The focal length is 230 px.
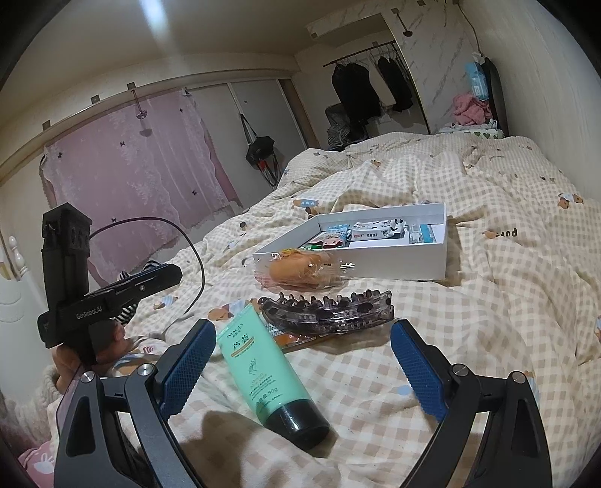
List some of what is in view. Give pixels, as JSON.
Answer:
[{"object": "pink lace curtain", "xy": [131, 158]}]

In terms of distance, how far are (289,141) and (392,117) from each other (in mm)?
1255

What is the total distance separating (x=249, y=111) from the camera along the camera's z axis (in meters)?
2.005

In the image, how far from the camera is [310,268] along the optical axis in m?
0.226

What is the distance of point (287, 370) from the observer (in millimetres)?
140

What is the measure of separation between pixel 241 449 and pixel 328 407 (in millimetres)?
66

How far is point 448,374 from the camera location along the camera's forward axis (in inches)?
2.52

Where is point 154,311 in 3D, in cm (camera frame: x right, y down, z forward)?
(-30.5, 11.1, 39.5)

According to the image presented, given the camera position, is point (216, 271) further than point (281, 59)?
No

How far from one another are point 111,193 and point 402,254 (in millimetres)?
1737

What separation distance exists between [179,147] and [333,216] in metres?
1.659

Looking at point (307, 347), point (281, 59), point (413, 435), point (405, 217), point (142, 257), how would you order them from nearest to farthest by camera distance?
point (413, 435) < point (307, 347) < point (405, 217) < point (142, 257) < point (281, 59)

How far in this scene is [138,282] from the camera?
5.97 inches

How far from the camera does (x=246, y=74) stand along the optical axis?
5.982 feet

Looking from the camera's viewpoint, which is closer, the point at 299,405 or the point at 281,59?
the point at 299,405

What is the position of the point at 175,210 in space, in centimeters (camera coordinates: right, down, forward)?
(-96.4, -34.9, 153.6)

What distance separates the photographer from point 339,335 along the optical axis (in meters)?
0.176

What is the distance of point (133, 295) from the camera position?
0.477 ft
